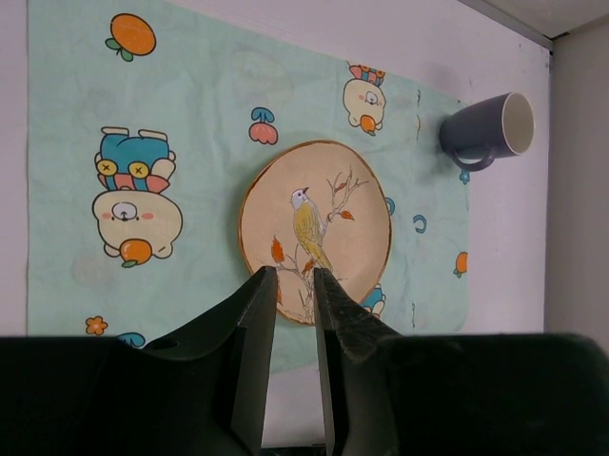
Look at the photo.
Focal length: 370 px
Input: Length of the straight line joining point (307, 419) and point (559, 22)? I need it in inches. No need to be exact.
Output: 33 inches
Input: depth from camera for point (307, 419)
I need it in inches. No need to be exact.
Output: 17 inches
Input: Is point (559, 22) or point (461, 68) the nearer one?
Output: Point (461, 68)
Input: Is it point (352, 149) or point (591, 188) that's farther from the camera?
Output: Point (591, 188)
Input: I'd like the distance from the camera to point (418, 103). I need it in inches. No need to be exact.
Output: 20 inches
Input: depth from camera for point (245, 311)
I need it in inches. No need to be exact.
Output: 4 inches
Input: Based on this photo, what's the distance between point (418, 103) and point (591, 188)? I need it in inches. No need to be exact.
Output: 18 inches
